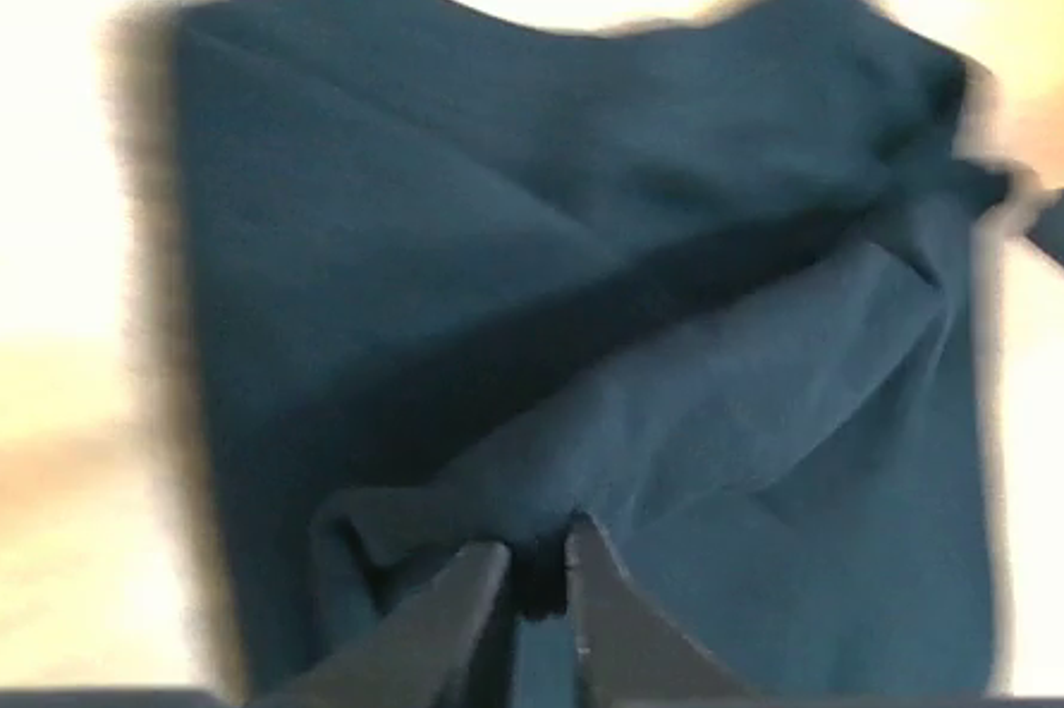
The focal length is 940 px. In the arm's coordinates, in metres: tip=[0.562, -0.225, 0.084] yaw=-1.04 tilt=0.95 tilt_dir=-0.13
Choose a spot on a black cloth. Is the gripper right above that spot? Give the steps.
Black cloth: at (522, 278)
Spot straight below the gripper: (408, 480)
Offset right in the image ≈ 0.029 m
Offset up in the image ≈ 0.037 m
Image right, in the arm's axes = (cos(yaw), sin(yaw)) = (cos(-1.04), sin(-1.04)) = (0.506, -0.862)
Image up, in the arm's axes = (-sin(yaw), cos(yaw)) = (0.862, 0.506)
Move = offset right × image right + offset up × image up = 0.029 × (0.506, -0.862) + 0.037 × (0.862, 0.506) = (0.047, -0.006) m
Goal = tip + move = (0.562, -0.225) + (0.047, -0.006) = (0.609, -0.231) m
Distance to move = √(0.047² + (-0.006)²) = 0.047 m
Lined up (within 0.02 m)? 0.047 ≥ 0.02, so no
